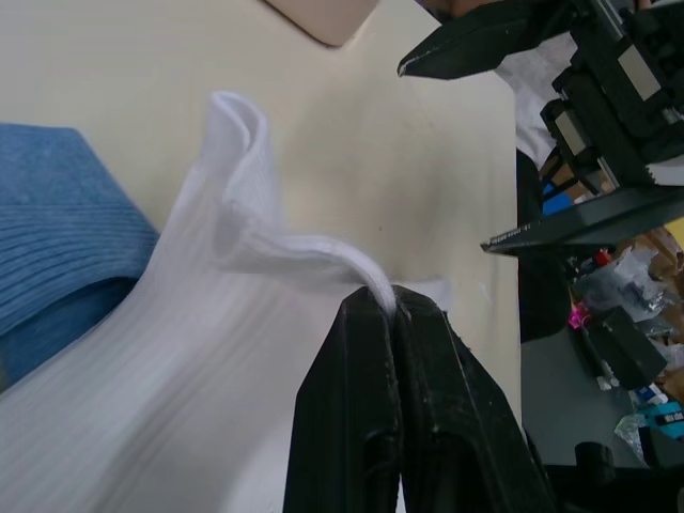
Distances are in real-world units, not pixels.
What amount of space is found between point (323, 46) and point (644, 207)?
270 mm

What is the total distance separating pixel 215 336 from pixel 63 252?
0.172 ft

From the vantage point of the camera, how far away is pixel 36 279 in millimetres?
111

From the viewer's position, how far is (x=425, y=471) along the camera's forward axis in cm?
5.8

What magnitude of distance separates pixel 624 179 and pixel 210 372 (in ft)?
0.53

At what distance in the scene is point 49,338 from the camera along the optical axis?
4.61 inches

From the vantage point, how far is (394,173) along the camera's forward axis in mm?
288

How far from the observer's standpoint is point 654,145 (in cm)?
14.3

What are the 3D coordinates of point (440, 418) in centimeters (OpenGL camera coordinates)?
(1.3, -2.2, -5.7)

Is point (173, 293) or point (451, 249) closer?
point (173, 293)

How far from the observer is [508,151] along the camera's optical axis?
1.430 ft

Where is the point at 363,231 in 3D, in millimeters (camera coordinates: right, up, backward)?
(11, 14, -236)

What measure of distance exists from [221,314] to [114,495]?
0.06m

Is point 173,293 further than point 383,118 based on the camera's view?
No

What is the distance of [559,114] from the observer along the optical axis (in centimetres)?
16.8

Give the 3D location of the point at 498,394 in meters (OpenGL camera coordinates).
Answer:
(0.024, -0.021, -0.064)

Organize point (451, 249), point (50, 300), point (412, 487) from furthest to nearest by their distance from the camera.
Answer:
point (451, 249)
point (50, 300)
point (412, 487)

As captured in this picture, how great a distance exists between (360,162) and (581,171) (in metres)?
0.14

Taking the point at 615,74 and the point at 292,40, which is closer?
the point at 615,74

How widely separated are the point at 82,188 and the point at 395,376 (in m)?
0.13

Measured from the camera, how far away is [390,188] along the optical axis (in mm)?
274

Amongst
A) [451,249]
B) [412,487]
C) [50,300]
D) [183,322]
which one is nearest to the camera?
[412,487]

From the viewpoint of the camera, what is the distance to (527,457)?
5.6cm
